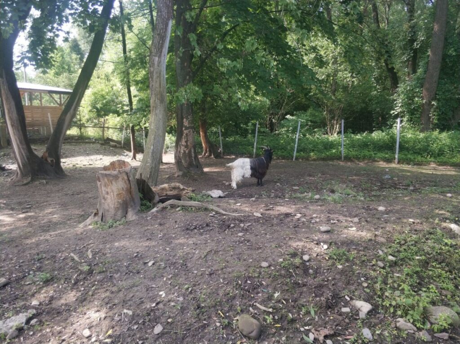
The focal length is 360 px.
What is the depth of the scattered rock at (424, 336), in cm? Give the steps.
Edge pixels: (419, 331), (430, 342)
Real size: about 10.7 cm
Size in pixels = sqrt((430 - 419)^2 + (342 - 331)^2) = 16 px
Depth = focal length * real size / size in pixels = 360 * 10.7 / 16 = 240.7 cm
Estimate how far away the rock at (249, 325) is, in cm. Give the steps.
Edge pixels: (249, 315), (249, 338)
Real size: about 16.2 cm
Size in pixels = 338 - 315 = 23 px
Depth = focal length * real size / size in pixels = 360 * 16.2 / 23 = 253.6 cm
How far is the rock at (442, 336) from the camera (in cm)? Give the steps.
Edge pixels: (433, 334), (448, 337)
Real size: about 11.2 cm
Size in pixels = sqrt((448 - 433)^2 + (337 - 334)^2) = 15 px
Depth = focal length * real size / size in pixels = 360 * 11.2 / 15 = 268.8 cm
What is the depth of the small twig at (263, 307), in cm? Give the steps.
Edge pixels: (253, 304), (272, 311)
Real size: about 16.4 cm
Size in pixels = sqrt((272 - 253)^2 + (311 - 304)^2) = 20 px
Depth = focal length * real size / size in pixels = 360 * 16.4 / 20 = 295.2 cm
